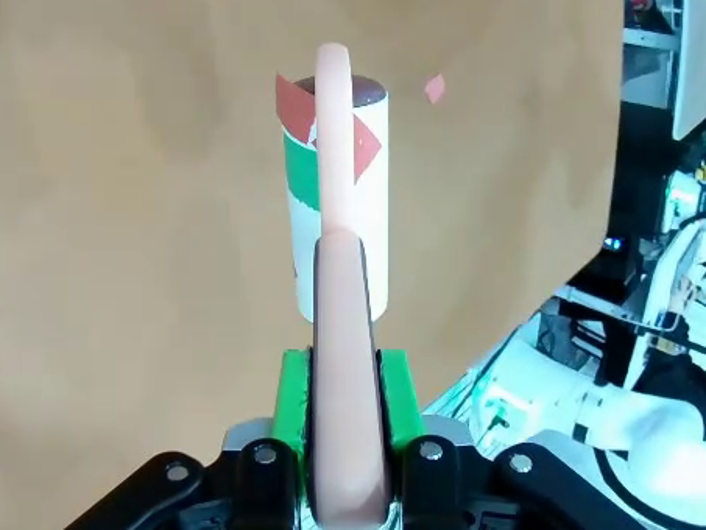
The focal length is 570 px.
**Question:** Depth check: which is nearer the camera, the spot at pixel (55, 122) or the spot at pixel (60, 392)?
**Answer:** The spot at pixel (55, 122)

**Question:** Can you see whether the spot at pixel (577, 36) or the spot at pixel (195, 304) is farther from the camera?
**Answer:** The spot at pixel (577, 36)

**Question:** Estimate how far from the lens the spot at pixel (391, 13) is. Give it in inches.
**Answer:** 16.2 inches

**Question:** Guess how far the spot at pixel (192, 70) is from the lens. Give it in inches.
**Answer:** 12.2 inches

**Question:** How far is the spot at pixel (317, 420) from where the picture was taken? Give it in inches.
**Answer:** 4.8 inches

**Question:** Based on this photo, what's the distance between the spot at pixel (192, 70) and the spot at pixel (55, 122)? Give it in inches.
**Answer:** 3.5 inches

